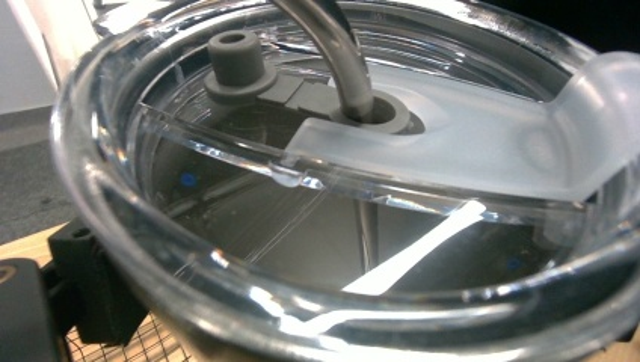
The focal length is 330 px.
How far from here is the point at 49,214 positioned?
3.408 ft

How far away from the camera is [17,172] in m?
1.150

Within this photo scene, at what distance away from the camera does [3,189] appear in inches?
43.04

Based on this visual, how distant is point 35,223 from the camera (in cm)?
101.0

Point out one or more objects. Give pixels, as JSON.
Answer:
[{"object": "grey stopper", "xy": [234, 62]}, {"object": "clear lid", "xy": [455, 151]}, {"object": "bent metal straw", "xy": [337, 62]}]

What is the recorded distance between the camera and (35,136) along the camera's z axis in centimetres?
128.9

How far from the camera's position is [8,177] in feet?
3.709

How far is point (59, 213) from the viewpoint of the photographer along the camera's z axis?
3.432 feet

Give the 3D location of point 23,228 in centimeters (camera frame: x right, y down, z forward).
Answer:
(-90.8, 14.5, 99.5)

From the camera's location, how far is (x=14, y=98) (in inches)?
50.04

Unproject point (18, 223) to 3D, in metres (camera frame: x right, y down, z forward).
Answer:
(-0.930, 0.132, 1.004)
